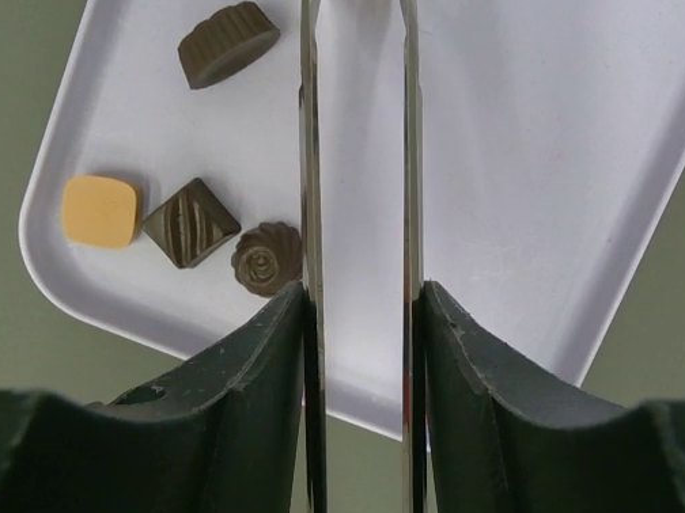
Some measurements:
To keep the part of the tray seen at (x=587, y=15) in the shot while discarding one half, right or left, which half goes?
left

Bucketing x into two bins where bin 0 is the left half, which does the part of the tray seen at (x=587, y=15) fall in, column 1 or column 0?
column 1

